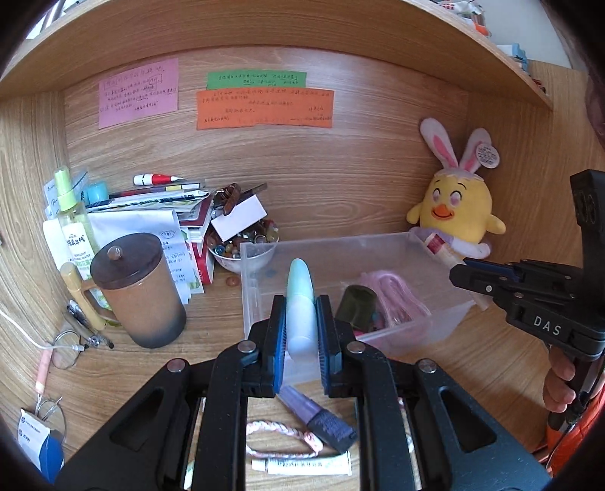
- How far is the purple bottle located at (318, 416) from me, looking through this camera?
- around 159 mm
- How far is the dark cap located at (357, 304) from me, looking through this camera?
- around 250 mm
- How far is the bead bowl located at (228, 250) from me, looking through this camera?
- around 309 mm
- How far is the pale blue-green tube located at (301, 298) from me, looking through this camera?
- around 113 mm
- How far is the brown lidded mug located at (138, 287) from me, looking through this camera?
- around 174 mm
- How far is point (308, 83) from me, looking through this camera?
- around 289 mm
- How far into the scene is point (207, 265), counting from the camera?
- around 296 mm
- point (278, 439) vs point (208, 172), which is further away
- point (208, 172)
